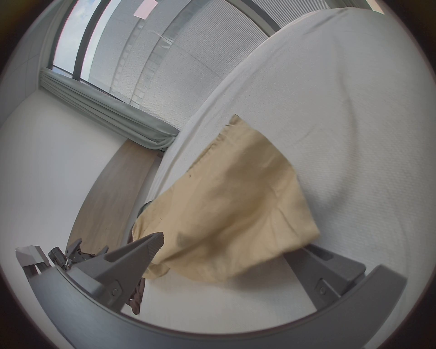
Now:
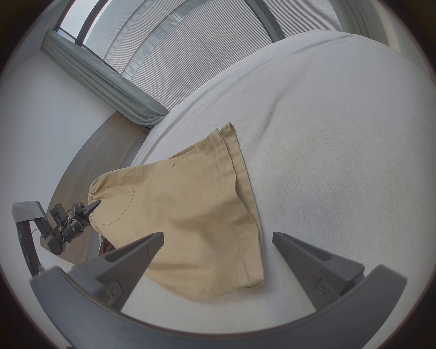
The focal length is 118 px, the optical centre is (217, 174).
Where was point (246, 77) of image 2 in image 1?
[262, 69]
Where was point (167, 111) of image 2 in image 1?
[178, 130]
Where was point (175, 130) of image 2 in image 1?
[188, 150]
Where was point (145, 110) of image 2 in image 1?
[156, 133]
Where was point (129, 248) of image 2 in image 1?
on the gripper
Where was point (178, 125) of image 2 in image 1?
[191, 143]
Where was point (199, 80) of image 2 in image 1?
[205, 92]
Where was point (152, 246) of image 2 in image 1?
on the gripper
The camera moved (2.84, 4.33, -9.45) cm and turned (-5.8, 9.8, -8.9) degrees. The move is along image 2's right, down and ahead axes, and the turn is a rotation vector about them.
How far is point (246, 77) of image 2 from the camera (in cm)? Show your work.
Match in image 1: (262, 69)
Lens distortion: too large to triangulate
Depth ≈ 33.3 cm
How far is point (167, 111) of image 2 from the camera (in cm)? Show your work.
Match in image 1: (178, 130)
Lens distortion: too large to triangulate
Depth ≈ 116.2 cm
